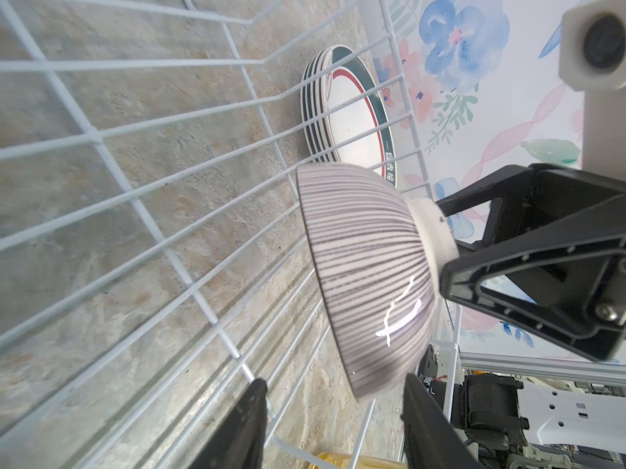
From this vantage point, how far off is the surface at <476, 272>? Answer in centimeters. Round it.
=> 11 centimeters
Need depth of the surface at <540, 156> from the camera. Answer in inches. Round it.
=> 18 inches
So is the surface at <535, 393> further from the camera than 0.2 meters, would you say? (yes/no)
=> Yes
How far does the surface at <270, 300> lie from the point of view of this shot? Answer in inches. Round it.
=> 8 inches
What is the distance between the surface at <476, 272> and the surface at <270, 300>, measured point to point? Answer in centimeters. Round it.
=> 15 centimeters
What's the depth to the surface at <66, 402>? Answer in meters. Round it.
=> 0.12 meters
